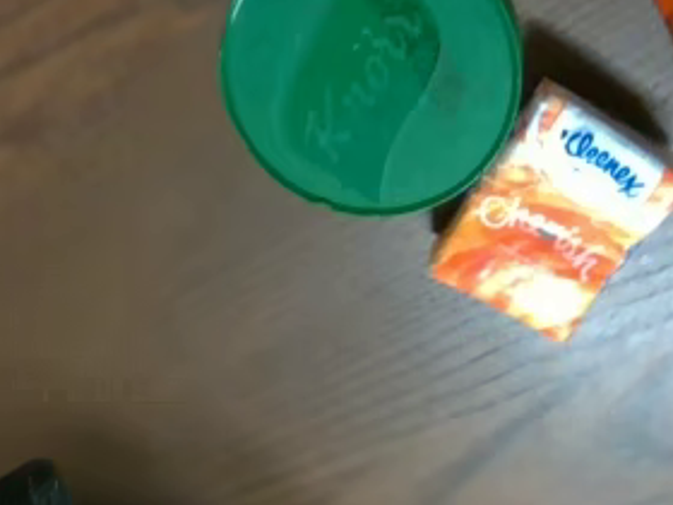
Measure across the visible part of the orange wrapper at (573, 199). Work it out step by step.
Real span ~ 6.9 cm
Opposite edges: (501, 310), (621, 127)
Span in pixels = sqrt((621 - 501)**2 + (310 - 127)**2) = 219 px
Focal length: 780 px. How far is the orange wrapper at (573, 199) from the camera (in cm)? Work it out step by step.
Distance from the camera = focal length * real span / span in pixels = 780 * 6.9 / 219 = 24.6 cm
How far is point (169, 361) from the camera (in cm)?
30.4
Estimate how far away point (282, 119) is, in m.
0.17
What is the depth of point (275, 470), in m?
0.33
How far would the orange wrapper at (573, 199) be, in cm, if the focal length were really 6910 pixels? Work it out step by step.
Distance from the camera = focal length * real span / span in pixels = 6910 * 6.9 / 219 = 217.7 cm
